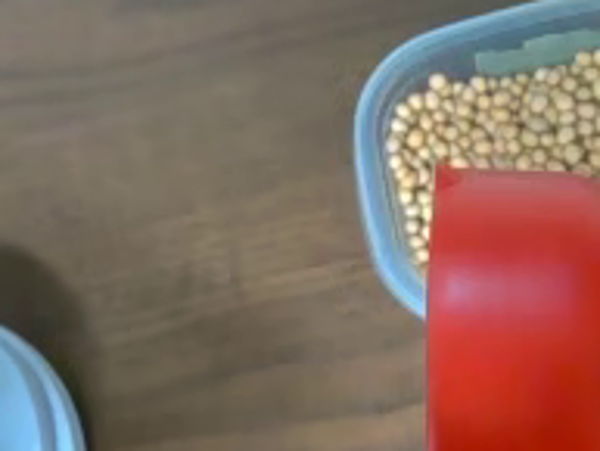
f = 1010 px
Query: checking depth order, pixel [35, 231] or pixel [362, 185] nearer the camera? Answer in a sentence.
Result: Pixel [362, 185] is in front.
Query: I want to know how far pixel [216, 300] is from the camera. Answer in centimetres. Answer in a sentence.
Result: I'd say 42.8 centimetres.
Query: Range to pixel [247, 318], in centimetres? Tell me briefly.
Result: 42.2 centimetres, roughly.
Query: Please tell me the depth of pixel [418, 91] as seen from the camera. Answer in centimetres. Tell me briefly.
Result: Roughly 37.7 centimetres.
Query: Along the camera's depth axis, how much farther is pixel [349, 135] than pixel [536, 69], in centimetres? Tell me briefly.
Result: Approximately 6.9 centimetres.
